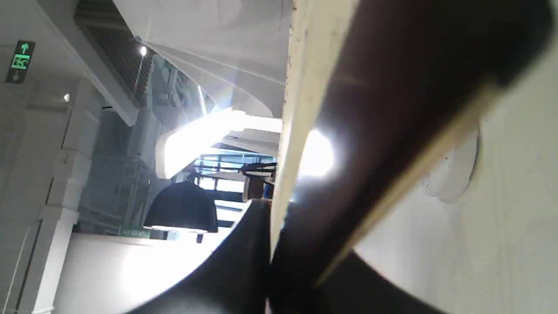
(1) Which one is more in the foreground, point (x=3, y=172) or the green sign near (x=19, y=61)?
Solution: The green sign near (x=19, y=61)
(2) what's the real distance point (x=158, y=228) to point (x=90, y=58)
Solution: ~1.92 m
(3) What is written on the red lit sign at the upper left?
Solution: The lit sign at the upper left is green rather than red, and it shows an arrow and a figure.
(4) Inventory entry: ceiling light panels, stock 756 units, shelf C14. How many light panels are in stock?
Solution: The entry lists 756 units in stock.
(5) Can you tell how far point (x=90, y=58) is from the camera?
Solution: ~4.16 m
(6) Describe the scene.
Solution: This is a tilted indoor view of a bright, mostly white space with ceiling lights, windows and a black dome-shaped object. A blurry dark brown object runs diagonally across the foreground, next to a pale surface. A lit green sign hangs near the upper left.
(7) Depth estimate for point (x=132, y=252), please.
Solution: ~4.51 m
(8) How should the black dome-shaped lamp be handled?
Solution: Let it cool if it has been on, then hold it gently by the outside of the shade without pulling on its support.
